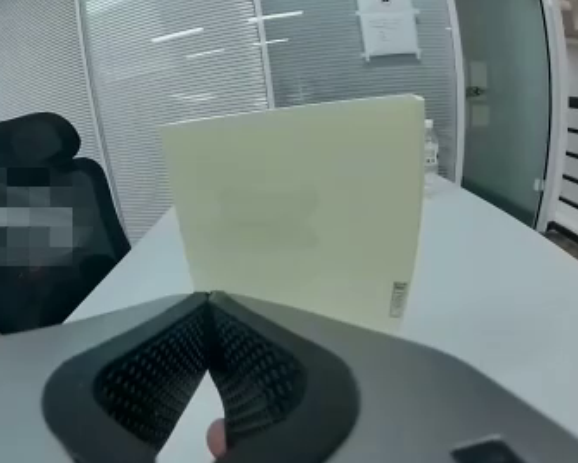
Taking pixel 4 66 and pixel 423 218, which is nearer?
pixel 423 218

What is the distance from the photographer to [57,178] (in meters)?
0.494

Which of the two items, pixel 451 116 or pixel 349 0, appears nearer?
pixel 349 0

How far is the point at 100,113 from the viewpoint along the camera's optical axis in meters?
1.206

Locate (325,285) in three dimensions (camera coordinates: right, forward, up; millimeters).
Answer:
(33, 249, -49)

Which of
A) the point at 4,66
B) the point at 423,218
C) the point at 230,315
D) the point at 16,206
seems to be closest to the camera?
the point at 230,315

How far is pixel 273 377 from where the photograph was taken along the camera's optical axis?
0.261 feet

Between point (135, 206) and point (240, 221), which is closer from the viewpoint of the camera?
point (240, 221)

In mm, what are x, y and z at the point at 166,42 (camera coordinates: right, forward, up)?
(-625, 1070, 1022)

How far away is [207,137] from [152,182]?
1.454 m

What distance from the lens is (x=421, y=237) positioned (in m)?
0.611

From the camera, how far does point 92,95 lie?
1138 mm

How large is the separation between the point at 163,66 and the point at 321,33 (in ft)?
2.938

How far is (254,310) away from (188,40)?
1.513m

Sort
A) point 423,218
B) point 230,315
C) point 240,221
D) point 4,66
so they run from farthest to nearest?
1. point 4,66
2. point 423,218
3. point 240,221
4. point 230,315

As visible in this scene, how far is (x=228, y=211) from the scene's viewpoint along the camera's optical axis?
0.793 ft

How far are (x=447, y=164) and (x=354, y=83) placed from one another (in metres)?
0.768

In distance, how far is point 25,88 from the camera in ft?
3.401

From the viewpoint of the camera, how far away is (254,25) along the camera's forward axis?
1.088 meters

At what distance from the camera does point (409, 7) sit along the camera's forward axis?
1105 mm

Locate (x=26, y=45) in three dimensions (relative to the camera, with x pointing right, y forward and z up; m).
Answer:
(-1.743, 0.896, 1.214)

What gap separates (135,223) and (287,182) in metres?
1.684

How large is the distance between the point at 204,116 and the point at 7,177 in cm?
108.1
